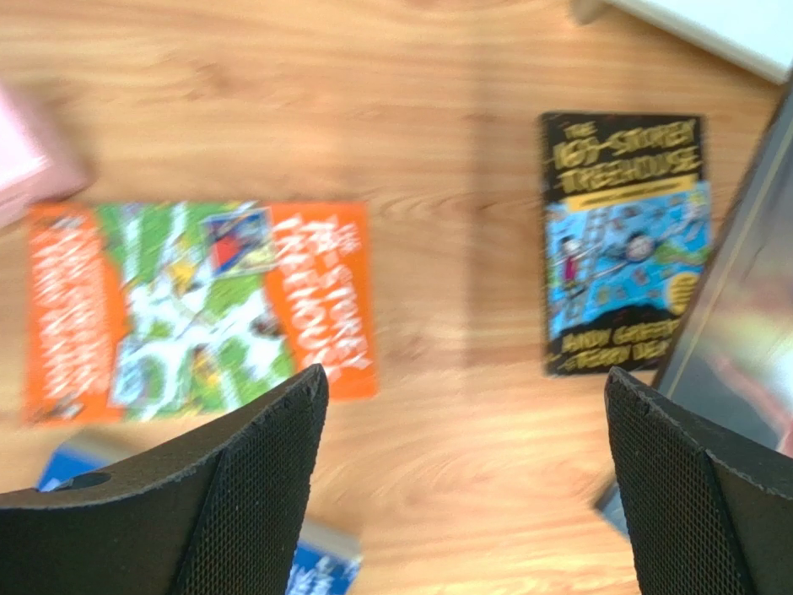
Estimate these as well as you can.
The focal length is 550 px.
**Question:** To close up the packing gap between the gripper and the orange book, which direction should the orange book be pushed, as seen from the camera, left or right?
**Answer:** right

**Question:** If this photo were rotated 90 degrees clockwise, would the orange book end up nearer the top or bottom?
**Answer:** top

